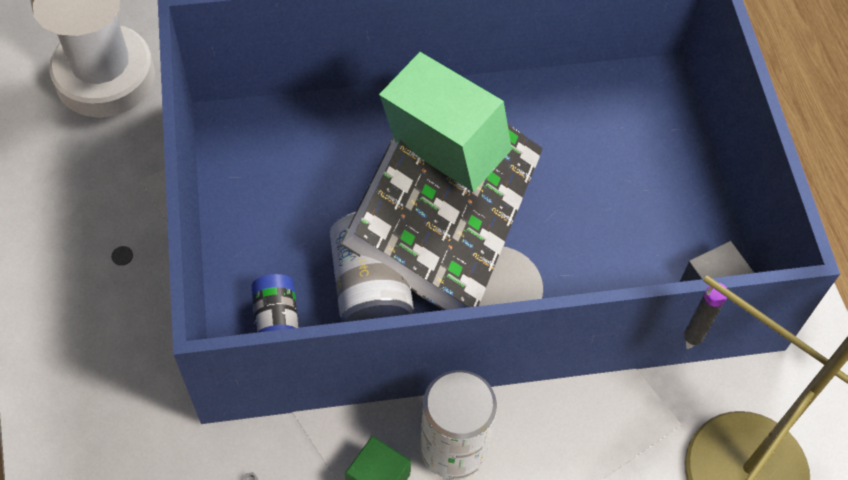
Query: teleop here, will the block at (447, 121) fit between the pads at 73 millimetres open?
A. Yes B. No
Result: B
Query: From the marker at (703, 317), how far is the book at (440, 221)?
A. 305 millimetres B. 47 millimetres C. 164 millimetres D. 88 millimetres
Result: A
